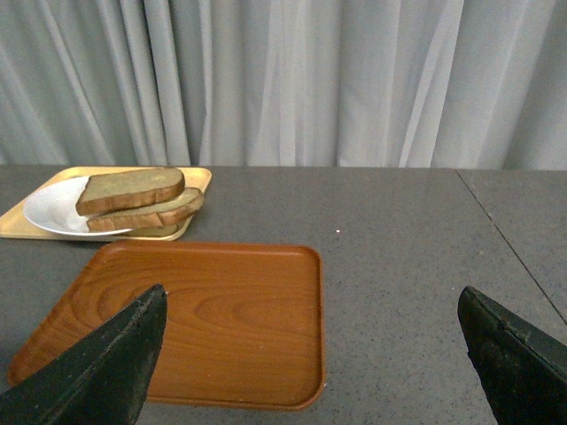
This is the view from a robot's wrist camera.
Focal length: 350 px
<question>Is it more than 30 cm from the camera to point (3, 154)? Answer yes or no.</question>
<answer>Yes</answer>
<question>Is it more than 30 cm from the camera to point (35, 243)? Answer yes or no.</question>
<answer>Yes</answer>
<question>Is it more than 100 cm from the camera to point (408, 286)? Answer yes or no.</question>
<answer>No</answer>
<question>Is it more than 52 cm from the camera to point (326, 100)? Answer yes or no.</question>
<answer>Yes</answer>
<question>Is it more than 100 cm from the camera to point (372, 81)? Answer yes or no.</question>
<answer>No</answer>
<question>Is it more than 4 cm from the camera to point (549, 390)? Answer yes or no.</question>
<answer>Yes</answer>
